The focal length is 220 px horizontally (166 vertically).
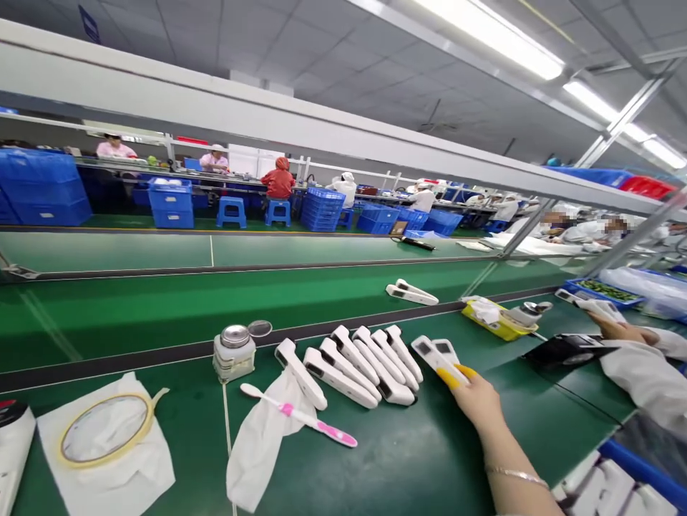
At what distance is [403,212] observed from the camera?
4436 mm

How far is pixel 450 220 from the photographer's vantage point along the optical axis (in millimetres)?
5148

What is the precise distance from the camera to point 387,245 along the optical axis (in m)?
1.473

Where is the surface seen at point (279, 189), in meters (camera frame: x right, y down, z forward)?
(-0.946, -1.331, 3.164)

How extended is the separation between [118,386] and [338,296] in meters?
0.507

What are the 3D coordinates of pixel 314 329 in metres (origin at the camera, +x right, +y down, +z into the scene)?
(-0.064, 0.199, 0.465)

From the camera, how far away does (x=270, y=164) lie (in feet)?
14.661

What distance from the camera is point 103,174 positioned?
3.042 metres

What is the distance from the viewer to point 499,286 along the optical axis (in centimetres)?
168.3

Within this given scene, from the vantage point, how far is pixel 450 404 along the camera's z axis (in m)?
0.421

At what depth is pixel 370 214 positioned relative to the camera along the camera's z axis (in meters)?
3.938

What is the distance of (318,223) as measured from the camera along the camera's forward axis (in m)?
3.625

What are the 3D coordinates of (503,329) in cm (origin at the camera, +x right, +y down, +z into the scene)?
(40.9, 24.6, 64.6)
